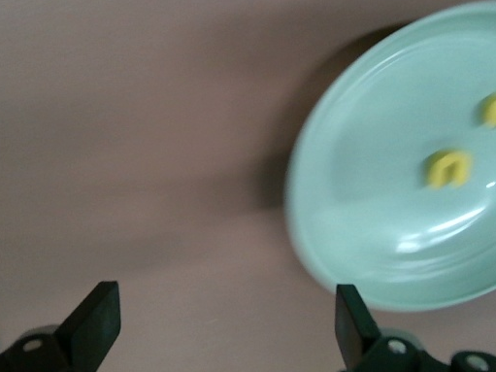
**Question:** lateral offset of the green plate seen at x=418, y=246 from the end effector's fingertips. Tell me briefly.
**Answer:** 0.126 metres to the right, more or less.

**Question:** How far away along the pointing direction is the green plate seen at x=418, y=246 from the gripper fingertips? Tell me briefly.
**Answer:** Around 0.095 metres to go.

